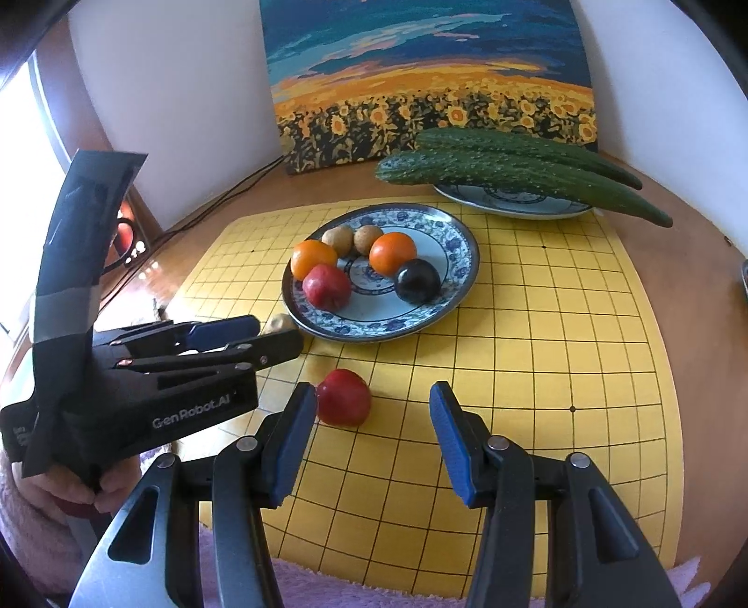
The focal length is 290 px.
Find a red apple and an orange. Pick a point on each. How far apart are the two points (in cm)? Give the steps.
Red apple: at (344, 395), depth ≈ 13.4 cm
Orange: at (393, 249), depth ≈ 19.0 cm
Difference in the image plane ≈ 8.7 cm
Depth difference = 19.0 - 13.4 = 5.6 cm
Distance = √(difference in the image plane² + depth difference²) = √(8.7² + 5.6²) = 10.3 cm
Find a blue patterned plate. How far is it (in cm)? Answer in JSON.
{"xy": [375, 315], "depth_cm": 19.0}
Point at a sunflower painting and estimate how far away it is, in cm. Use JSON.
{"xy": [362, 75], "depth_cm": 30.8}
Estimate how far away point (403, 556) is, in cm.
10.1
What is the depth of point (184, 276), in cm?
30.9
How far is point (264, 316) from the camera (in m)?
0.220
